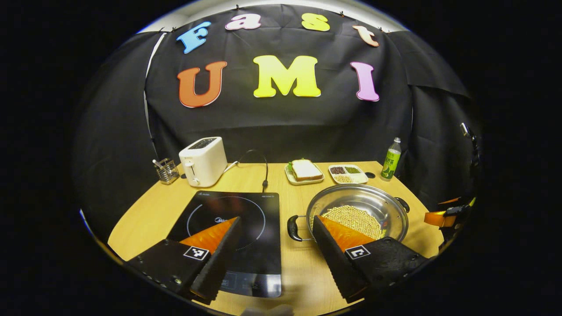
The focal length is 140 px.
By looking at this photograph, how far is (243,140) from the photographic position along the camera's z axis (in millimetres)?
691

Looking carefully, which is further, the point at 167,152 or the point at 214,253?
the point at 167,152

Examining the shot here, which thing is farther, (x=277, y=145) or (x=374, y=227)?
(x=277, y=145)

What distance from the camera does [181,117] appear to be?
59.8 cm

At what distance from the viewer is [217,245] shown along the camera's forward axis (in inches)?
3.26

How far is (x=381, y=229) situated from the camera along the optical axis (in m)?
0.240

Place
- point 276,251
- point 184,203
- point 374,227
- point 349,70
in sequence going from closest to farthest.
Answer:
1. point 276,251
2. point 374,227
3. point 184,203
4. point 349,70

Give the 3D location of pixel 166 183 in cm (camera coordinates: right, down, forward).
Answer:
(-48.1, 11.7, 44.5)

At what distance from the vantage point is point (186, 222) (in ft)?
0.822

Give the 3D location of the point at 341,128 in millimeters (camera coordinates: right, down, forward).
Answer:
(330, -189, 686)

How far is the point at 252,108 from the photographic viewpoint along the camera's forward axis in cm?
62.9

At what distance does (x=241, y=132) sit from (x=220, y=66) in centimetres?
42.6

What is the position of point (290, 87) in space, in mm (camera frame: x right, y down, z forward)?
(51, -394, 597)

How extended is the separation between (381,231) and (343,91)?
0.716m

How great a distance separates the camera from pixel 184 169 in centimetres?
42.2

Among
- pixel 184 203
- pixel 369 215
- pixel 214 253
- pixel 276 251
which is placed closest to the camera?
pixel 214 253

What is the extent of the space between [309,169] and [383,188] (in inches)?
12.47

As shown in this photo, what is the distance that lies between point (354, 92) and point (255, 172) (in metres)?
0.694

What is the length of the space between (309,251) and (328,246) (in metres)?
0.209

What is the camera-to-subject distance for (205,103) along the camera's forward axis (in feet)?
1.944

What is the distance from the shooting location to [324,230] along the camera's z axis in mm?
110

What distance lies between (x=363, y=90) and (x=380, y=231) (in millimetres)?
753

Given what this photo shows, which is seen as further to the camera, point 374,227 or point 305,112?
point 305,112
